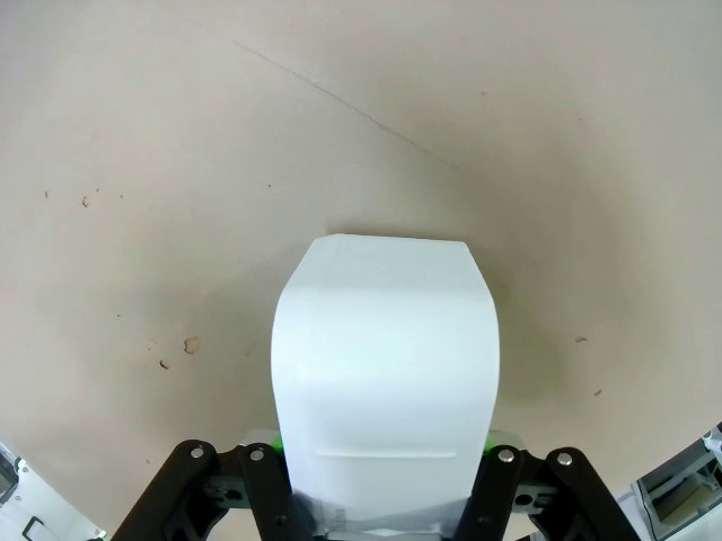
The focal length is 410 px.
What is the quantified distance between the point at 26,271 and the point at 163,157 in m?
0.12

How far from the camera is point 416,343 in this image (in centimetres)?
7.7

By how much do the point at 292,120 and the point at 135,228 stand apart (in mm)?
79

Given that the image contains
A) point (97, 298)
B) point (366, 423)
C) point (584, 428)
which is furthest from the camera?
point (97, 298)

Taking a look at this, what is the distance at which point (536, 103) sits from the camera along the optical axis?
4.12 inches

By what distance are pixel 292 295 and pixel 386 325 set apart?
2.0 centimetres

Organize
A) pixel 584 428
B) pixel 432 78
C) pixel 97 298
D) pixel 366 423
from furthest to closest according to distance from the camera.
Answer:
pixel 97 298
pixel 584 428
pixel 432 78
pixel 366 423

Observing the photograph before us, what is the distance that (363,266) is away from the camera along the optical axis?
0.309 ft

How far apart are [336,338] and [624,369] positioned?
0.12m

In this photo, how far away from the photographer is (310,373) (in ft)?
0.25

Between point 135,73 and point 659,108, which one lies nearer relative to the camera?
point 659,108

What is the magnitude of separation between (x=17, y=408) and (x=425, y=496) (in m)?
0.34

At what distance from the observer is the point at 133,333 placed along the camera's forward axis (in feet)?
0.56

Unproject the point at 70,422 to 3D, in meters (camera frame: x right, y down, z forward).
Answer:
(-0.198, 0.096, 0.227)

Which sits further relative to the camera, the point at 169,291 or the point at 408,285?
the point at 169,291

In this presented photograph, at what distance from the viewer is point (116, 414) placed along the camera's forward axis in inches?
8.05

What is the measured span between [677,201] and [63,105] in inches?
9.34

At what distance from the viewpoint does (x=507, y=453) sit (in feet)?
0.32

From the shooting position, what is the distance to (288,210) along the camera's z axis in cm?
13.3

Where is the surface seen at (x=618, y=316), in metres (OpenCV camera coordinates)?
(0.094, 0.012, 0.125)

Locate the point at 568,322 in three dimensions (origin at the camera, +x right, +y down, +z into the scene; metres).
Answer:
(0.074, 0.014, 0.130)

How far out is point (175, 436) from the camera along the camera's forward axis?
0.652ft
